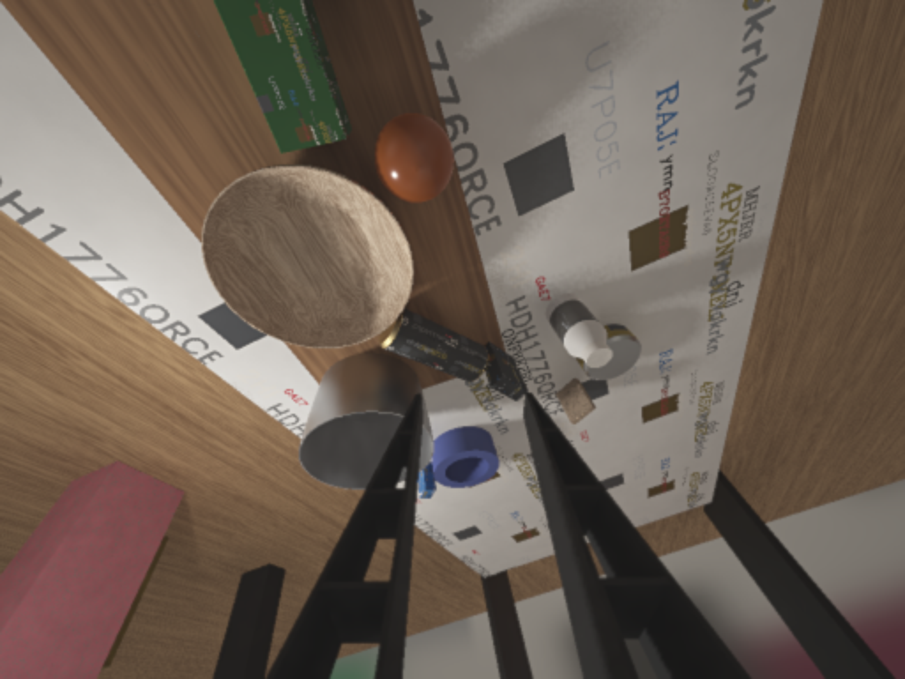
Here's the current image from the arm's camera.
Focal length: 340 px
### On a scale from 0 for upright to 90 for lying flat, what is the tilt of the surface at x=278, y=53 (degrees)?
90

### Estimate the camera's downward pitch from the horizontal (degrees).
51

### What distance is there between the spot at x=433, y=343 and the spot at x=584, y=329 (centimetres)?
17.3

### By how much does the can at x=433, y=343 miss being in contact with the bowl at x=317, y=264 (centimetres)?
1.1

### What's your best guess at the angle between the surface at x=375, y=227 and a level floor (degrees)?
33

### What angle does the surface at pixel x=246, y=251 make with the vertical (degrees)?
53

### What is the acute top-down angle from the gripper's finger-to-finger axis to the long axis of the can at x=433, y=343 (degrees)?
36

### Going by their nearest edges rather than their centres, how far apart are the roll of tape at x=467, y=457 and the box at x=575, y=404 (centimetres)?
13.5

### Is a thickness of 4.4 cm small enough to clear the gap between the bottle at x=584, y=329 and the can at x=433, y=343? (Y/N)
Y

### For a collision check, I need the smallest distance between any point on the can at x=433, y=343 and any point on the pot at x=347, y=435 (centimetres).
2.8

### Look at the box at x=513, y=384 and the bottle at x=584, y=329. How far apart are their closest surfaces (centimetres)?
7.2

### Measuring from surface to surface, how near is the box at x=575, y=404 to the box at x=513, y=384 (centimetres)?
12.2

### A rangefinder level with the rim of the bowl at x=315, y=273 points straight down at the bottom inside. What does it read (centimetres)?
5.0

